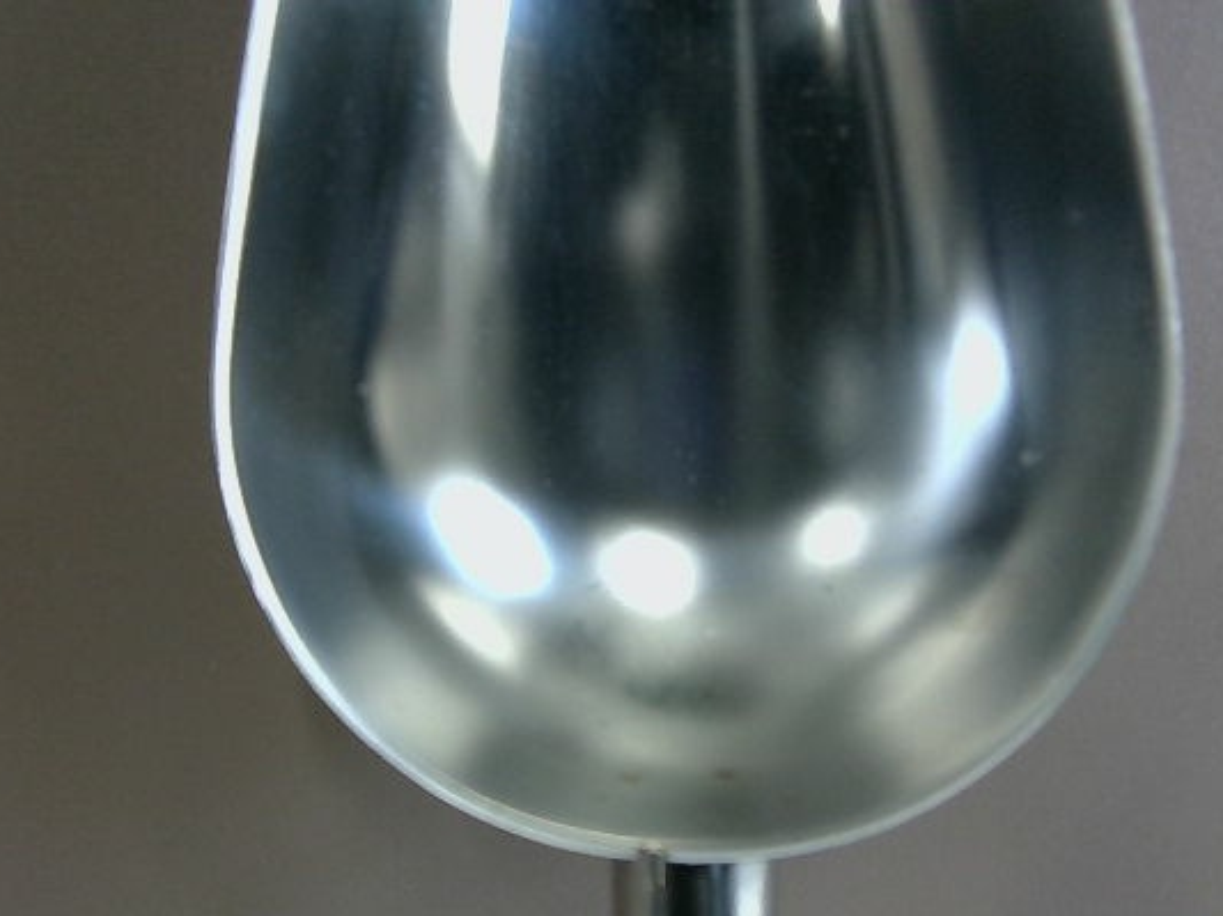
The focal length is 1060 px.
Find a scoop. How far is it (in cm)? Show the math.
Location: (696, 366)
Endpoints: (239, 550), (1148, 550)
Size in the image = 1148 - 239 = 909 px
Physical size: about 10.3 cm
Distance from the camera = focal length * physical size / size in the image = 1060 * 10.3 / 909 = 12.0 cm
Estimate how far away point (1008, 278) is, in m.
0.125
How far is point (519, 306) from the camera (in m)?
0.120
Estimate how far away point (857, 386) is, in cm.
12.4
